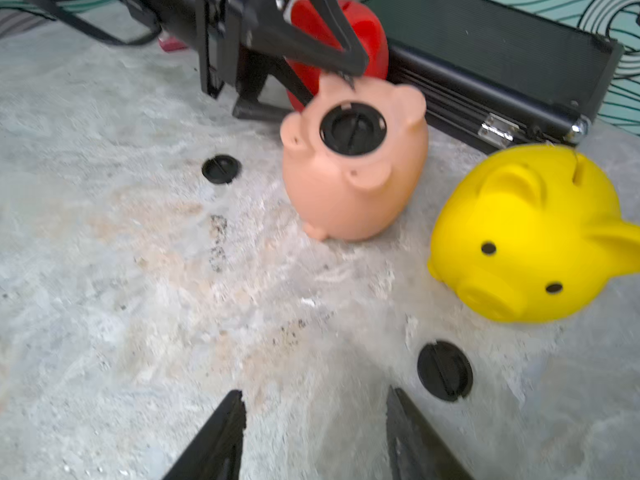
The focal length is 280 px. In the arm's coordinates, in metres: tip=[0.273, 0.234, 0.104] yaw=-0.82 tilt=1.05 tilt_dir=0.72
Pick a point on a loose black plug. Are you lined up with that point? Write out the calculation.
Loose black plug: at (444, 376)
Where the gripper would land, going straight down: (300, 423)
Gap right in the picture ≈ 0.098 m
Gap up in the picture ≈ 0.027 m
Picture right, in the arm's axes = (cos(yaw), sin(yaw)) = (cos(-0.82), sin(-0.82)) = (0.682, -0.731)
Picture up, in the arm's axes = (-sin(yaw), cos(yaw)) = (0.731, 0.682)
Move = gap right · picture right + gap up · picture up = 0.098 · (0.682, -0.731) + 0.027 · (0.731, 0.682) = (0.087, -0.053) m
Goal = tip + move = (0.273, 0.234) + (0.087, -0.053) = (0.360, 0.181) m
Length of the move = √(0.087² + (-0.053)²) = 0.102 m
Lined up (within 0.02 m)? 0.102 ≥ 0.02, so no
